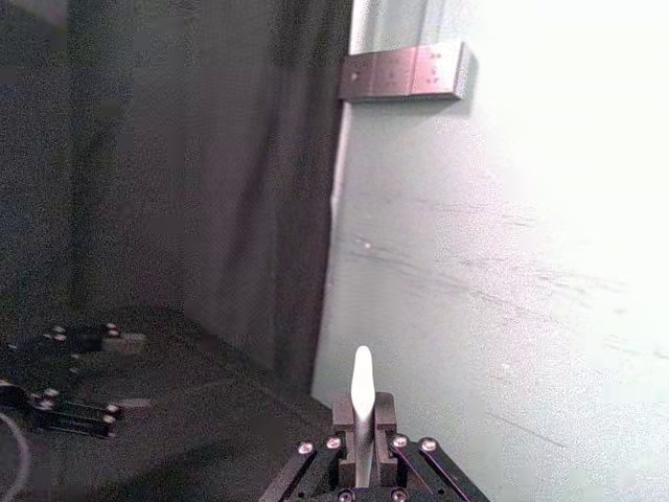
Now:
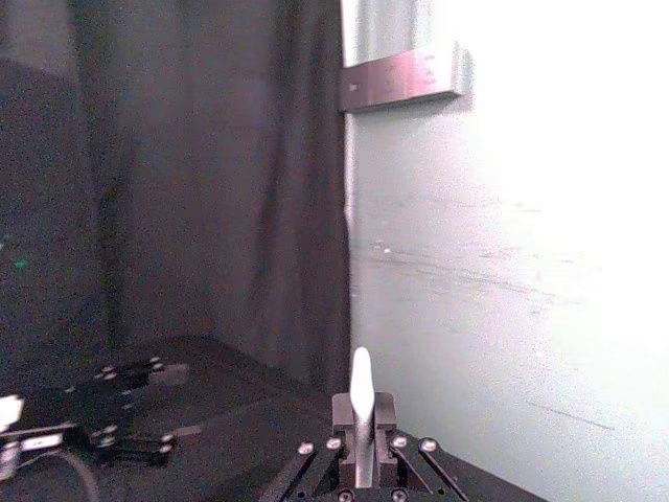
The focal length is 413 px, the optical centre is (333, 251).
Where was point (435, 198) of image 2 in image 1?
[422, 199]
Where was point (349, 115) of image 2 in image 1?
[347, 104]
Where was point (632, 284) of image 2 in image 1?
[604, 308]
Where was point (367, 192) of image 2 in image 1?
[355, 185]
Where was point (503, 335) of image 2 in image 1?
[472, 343]
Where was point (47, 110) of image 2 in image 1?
[30, 53]
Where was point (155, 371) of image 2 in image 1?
[109, 338]
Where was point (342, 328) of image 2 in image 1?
[313, 319]
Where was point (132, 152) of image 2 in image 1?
[117, 110]
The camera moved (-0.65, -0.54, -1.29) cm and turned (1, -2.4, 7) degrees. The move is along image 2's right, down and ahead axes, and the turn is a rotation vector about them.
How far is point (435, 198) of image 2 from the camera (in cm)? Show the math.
Same point in image 1: (422, 199)
Lens distortion: small
With the camera's turn undone = (422, 199) rotated by (-1, 2.4, -7) degrees = (433, 194)
Disparity in y = 194 - 198 = -4 px, too small to triangulate
Estimated depth ~ 79.3 cm
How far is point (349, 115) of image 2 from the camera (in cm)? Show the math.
Same point in image 1: (347, 104)
Lens distortion: small
With the camera's turn undone = (347, 104) rotated by (-1, 2.4, -7) degrees = (347, 110)
Disparity in y = 110 - 115 = -5 px, too small to triangulate
Estimated depth ~ 90.1 cm
